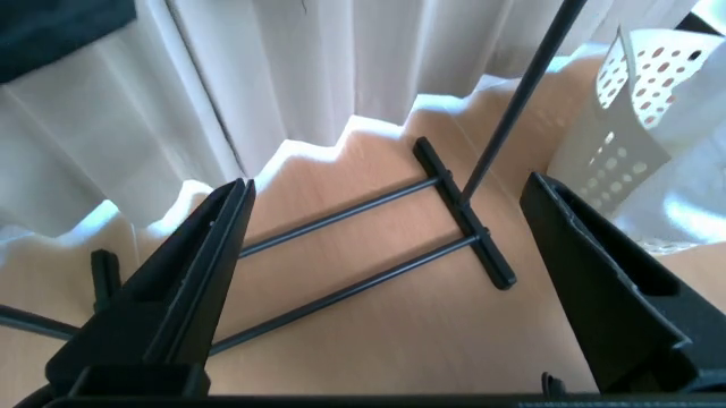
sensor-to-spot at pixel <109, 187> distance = 65.7 cm.
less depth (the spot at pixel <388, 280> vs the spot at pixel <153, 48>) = The spot at pixel <153, 48>.
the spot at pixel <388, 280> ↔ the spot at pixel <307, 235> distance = 20.1 cm.
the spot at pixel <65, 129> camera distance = 53.8 cm.
